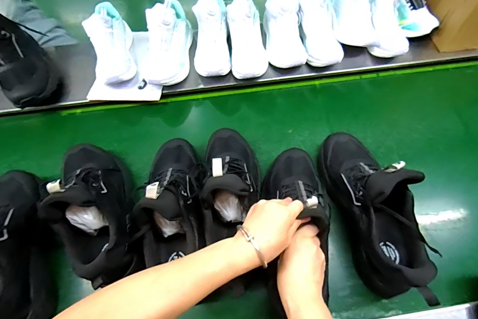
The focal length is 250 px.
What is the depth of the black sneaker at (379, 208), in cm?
46.6
